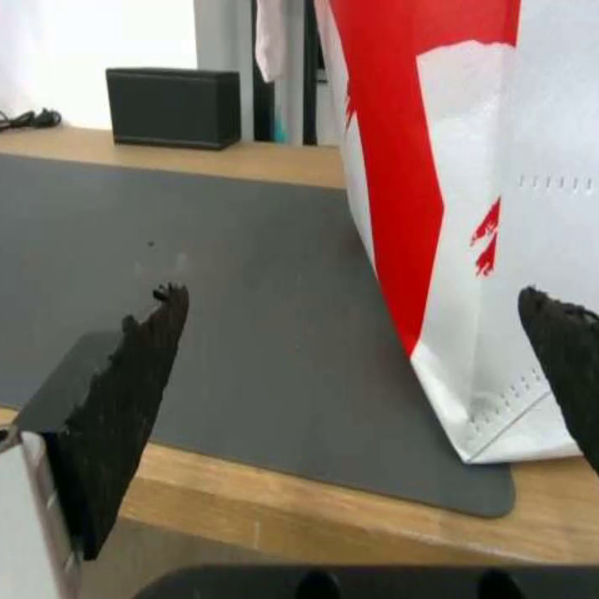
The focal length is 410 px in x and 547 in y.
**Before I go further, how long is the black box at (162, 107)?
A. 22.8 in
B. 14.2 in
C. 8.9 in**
C.

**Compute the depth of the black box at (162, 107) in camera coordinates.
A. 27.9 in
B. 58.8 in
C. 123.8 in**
A.

